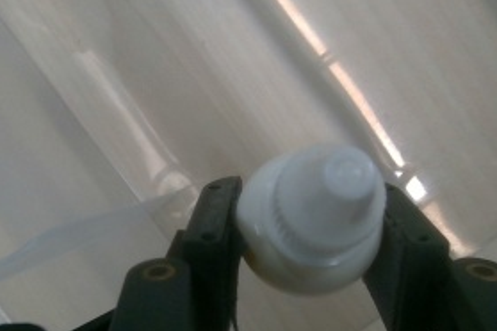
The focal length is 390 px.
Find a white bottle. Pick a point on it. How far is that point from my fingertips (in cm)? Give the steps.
Where the fingertips would meet: at (291, 203), depth: about 11.2 cm
White bottle: at (310, 209), depth: about 7.3 cm
Ahead = object depth - fingertip depth = 7.3 - 11.2 = -3.9 cm
Right of the fingertips: about 0.1 cm
Down from the fingertips: about -0.1 cm
Distance = sqrt(ahead^2 + right^2 + down^2) = sqrt((-3.9)^2 + 0.1^2 + (-0.1)^2) = 3.9 cm
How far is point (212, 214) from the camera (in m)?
0.09
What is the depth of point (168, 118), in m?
0.16
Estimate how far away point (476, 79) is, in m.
0.15
